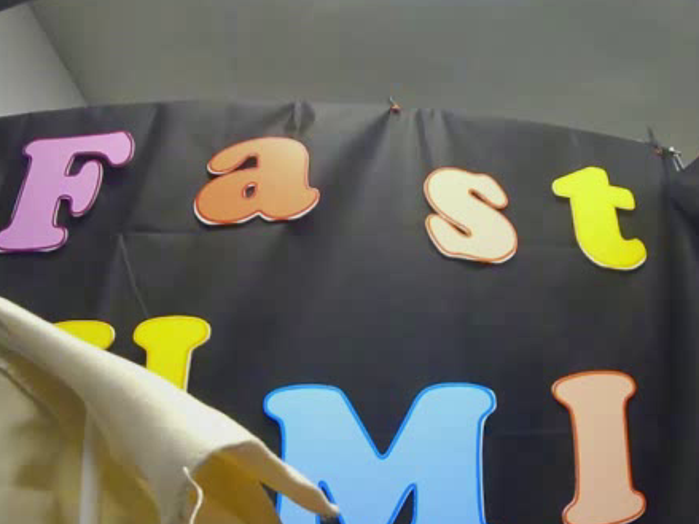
Which is more close to camera, pixel (50, 190) or pixel (277, 446)?
=> pixel (277, 446)
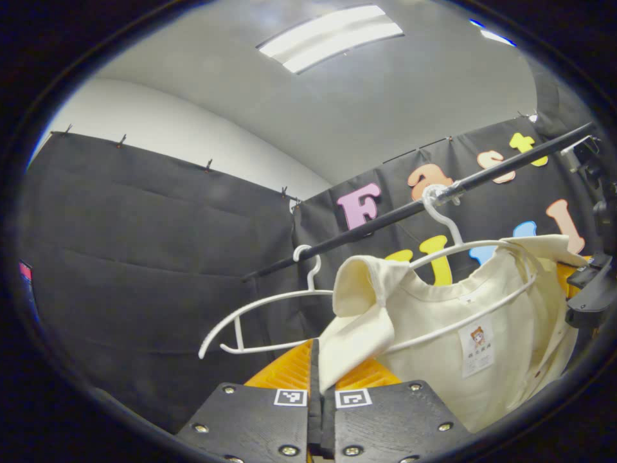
Which is more close to camera, pixel (473, 239) or the black rail seen at (412, 209)?
=> black rail seen at (412, 209)
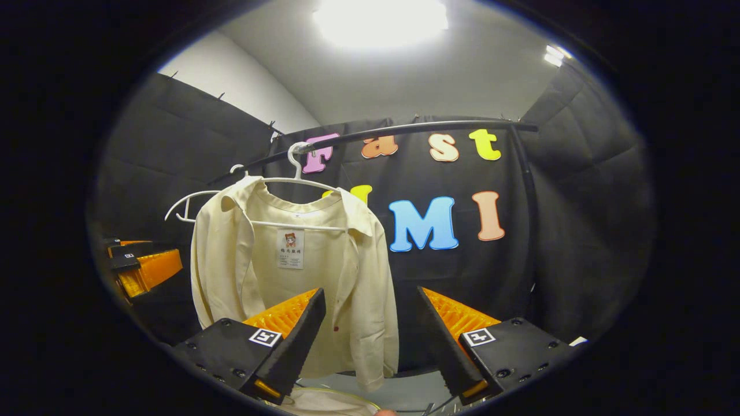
Which is more close to camera, pixel (465, 221) or the shirt seen at (260, 260)?
=> shirt seen at (260, 260)
